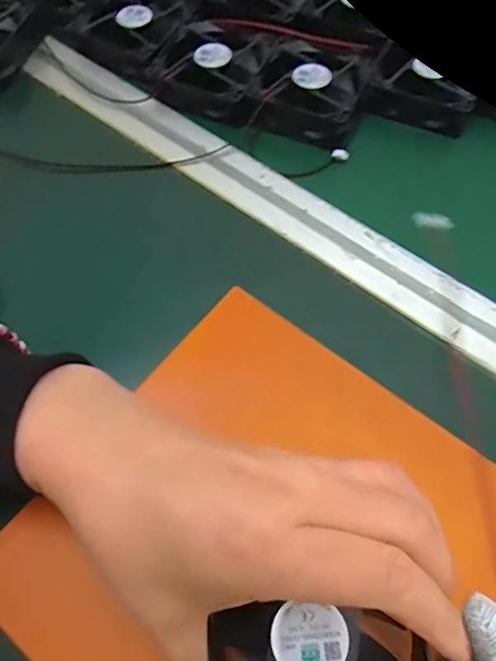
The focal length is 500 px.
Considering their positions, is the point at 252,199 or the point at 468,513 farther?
the point at 252,199

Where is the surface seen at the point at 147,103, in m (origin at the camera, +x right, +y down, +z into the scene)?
(-0.081, -0.182, 0.402)

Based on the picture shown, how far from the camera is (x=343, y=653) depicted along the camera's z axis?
182 millimetres

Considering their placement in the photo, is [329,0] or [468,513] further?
[329,0]

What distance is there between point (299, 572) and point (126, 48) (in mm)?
411

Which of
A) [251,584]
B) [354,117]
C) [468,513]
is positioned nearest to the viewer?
[251,584]

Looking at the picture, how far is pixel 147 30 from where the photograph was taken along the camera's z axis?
414 mm

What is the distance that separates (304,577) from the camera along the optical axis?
0.501ft

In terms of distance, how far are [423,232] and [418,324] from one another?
0.164m

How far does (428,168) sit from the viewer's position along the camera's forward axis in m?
0.421

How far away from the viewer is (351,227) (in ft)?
1.137

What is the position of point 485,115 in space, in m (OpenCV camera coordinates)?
(0.188, -0.170, 0.397)

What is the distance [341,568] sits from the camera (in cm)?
15.3

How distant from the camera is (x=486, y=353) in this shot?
305mm

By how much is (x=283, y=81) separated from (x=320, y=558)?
1.123ft

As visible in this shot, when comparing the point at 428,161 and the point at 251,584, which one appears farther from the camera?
the point at 428,161

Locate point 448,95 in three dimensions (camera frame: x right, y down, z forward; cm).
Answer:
(15.5, -18.2, 38.9)

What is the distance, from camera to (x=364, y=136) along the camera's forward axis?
15.89 inches

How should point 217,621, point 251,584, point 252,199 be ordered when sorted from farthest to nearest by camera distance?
point 252,199
point 217,621
point 251,584

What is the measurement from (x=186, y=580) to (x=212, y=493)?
3.0 centimetres

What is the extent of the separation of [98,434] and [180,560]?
0.053 meters

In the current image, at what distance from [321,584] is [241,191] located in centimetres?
27.3

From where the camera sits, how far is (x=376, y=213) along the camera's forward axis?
43.9 cm
